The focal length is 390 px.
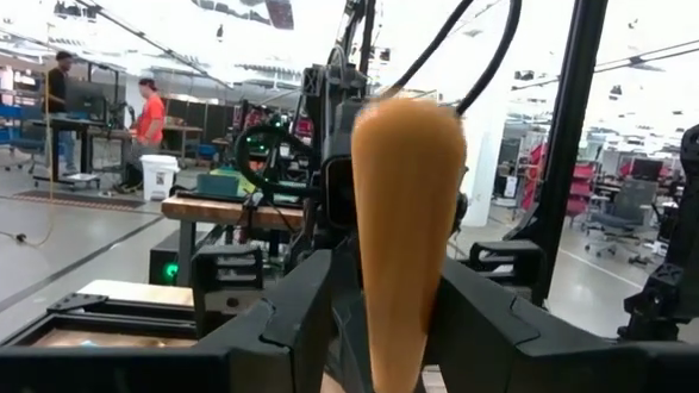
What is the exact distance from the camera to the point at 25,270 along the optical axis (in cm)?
261.6

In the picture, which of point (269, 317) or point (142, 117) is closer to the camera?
point (269, 317)

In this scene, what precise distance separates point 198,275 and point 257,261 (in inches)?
1.26

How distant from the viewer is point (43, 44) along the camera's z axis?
4.561 meters

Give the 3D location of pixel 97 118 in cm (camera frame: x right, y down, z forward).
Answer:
(-320.4, -98.9, 481.9)

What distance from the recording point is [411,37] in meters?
4.768

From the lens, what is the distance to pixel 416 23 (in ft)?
15.322

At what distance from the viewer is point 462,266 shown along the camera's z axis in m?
0.092

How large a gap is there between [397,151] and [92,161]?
19.585ft

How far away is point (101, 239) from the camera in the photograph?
338.2 centimetres

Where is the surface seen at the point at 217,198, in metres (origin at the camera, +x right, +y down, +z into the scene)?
(-0.573, 0.008, 1.662)

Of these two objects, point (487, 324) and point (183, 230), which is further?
point (183, 230)

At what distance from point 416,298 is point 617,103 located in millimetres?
6022

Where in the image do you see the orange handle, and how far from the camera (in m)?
(399, 257), 0.079 m

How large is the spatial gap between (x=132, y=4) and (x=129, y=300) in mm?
5335

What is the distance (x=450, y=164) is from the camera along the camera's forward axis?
6.5cm

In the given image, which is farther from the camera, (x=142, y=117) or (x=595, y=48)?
(x=142, y=117)

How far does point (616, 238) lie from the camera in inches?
199.47
